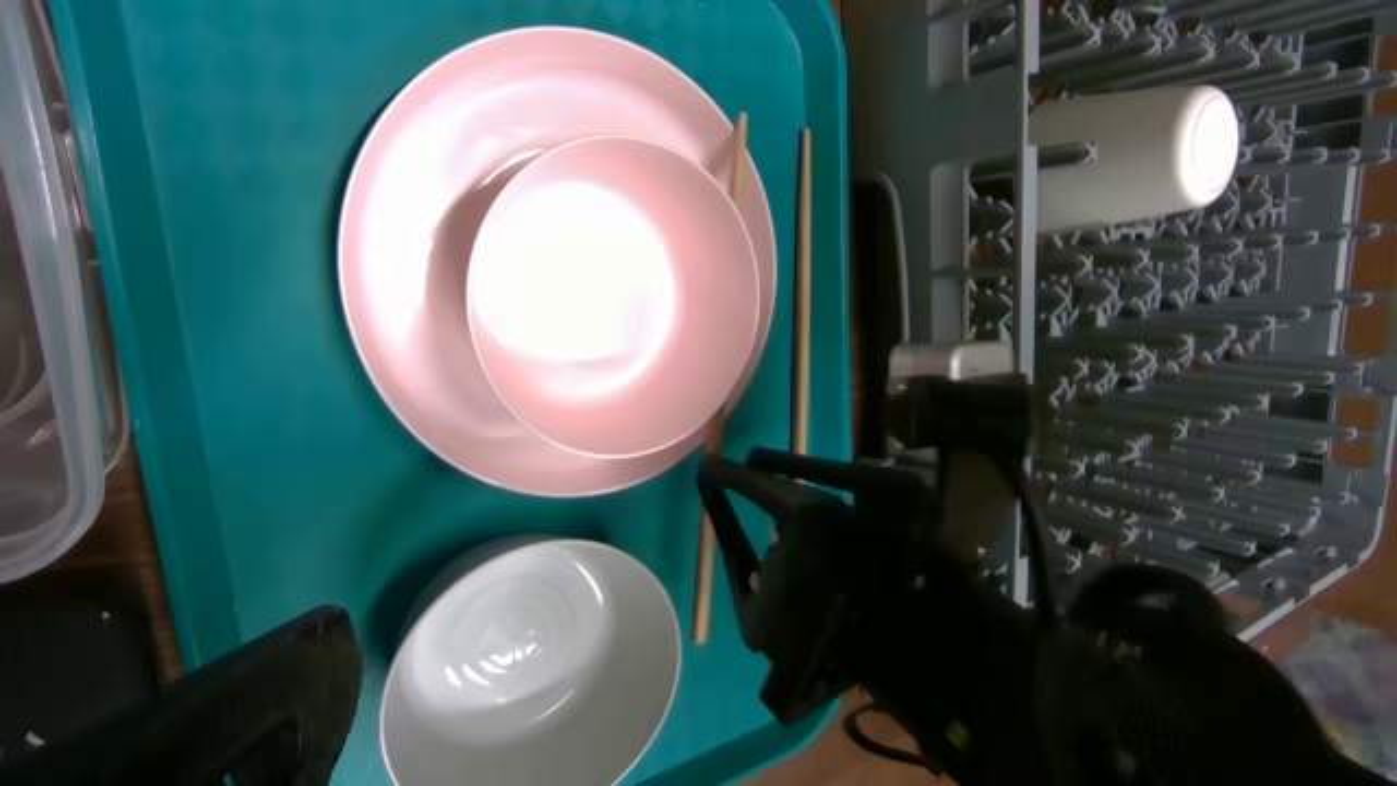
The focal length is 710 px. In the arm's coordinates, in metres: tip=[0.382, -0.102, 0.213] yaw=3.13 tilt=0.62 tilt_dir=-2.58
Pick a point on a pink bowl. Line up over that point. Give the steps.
Pink bowl: at (614, 306)
Going straight down, the gripper lands at: (425, 422)
Gap right in the picture ~ 0.084 m
Gap up in the picture ~ 0.043 m
Picture right, in the arm's axes = (cos(yaw), sin(yaw)) = (cos(3.13), sin(3.13)) = (-1.000, 0.012)
Picture up, in the arm's axes = (-sin(yaw), cos(yaw)) = (-0.012, -1.000)
Move = gap right * picture right + gap up * picture up = 0.084 * (-1.000, 0.012) + 0.043 * (-0.012, -1.000) = (-0.085, -0.042) m
New position = tip + move = (0.382, -0.102) + (-0.085, -0.042) = (0.297, -0.144) m
Distance to move = sqrt((-0.085)**2 + (-0.042)**2) = 0.095 m
Lined up to begin with (within 0.02 m)? 0.095 >= 0.02, so no
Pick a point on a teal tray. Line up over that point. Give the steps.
Teal tray: at (230, 90)
Going straight down, the gripper lands at: (425, 422)
Gap right in the picture ~ -0.054 m
Gap up in the picture ~ 0.115 m
Picture right, in the arm's axes = (cos(yaw), sin(yaw)) = (cos(3.13), sin(3.13)) = (-1.000, 0.012)
Picture up, in the arm's axes = (-sin(yaw), cos(yaw)) = (-0.012, -1.000)
Move = gap right * picture right + gap up * picture up = -0.054 * (-1.000, 0.012) + 0.115 * (-0.012, -1.000) = (0.053, -0.116) m
New position = tip + move = (0.382, -0.102) + (0.053, -0.116) = (0.435, -0.218) m
Distance to move = sqrt(0.053**2 + (-0.116)**2) = 0.128 m
Lined up to begin with (within 0.02 m)? 0.128 >= 0.02, so no
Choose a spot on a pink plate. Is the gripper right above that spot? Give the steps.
Pink plate: at (535, 88)
Going straight down, the gripper lands at: (425, 422)
Gap right in the picture ~ 0.049 m
Gap up in the picture ~ 0.129 m
Picture right, in the arm's axes = (cos(yaw), sin(yaw)) = (cos(3.13), sin(3.13)) = (-1.000, 0.012)
Picture up, in the arm's axes = (-sin(yaw), cos(yaw)) = (-0.012, -1.000)
Move = gap right * picture right + gap up * picture up = 0.049 * (-1.000, 0.012) + 0.129 * (-0.012, -1.000) = (-0.051, -0.128) m
New position = tip + move = (0.382, -0.102) + (-0.051, -0.128) = (0.331, -0.230) m
Distance to move = sqrt((-0.051)**2 + (-0.128)**2) = 0.138 m
Lined up (within 0.02 m)? 0.138 >= 0.02, so no
